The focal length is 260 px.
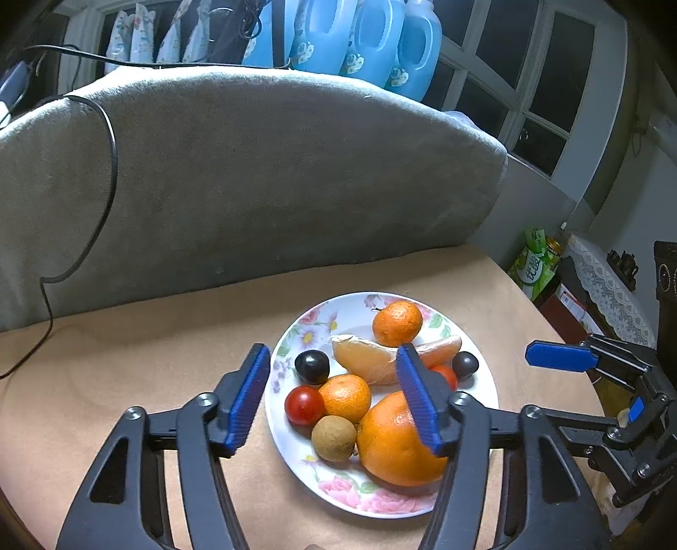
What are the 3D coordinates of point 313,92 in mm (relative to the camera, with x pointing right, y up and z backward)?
(-14, 131, -146)

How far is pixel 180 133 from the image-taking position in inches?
4.92

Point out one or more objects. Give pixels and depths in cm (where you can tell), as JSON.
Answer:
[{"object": "grey cushioned backrest", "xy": [253, 178], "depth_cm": 17.6}, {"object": "floral plate", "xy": [295, 330], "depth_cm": 18.6}, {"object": "peeled citrus segment", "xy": [363, 360], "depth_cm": 17.4}, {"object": "tan cloth-covered table", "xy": [148, 360], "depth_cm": 16.1}, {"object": "black cable", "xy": [114, 170]}]

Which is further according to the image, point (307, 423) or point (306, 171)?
point (306, 171)

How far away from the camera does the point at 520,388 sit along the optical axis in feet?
0.687

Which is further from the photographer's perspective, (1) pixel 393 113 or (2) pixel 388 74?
(2) pixel 388 74

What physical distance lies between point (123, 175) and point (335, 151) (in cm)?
16.1

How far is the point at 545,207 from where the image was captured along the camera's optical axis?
51.1cm

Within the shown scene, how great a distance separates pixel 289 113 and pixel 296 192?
67 mm

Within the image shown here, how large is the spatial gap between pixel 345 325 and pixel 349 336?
1.70 inches

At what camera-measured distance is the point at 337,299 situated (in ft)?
0.697

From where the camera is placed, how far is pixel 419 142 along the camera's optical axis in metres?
0.215

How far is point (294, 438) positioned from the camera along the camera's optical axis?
0.444ft

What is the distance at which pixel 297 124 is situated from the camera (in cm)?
16.0

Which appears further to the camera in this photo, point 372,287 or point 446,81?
point 446,81

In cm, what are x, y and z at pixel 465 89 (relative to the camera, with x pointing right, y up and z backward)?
(69.8, 102.1, -97.0)

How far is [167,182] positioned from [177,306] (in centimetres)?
11.3

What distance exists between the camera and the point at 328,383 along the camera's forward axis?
0.162 m
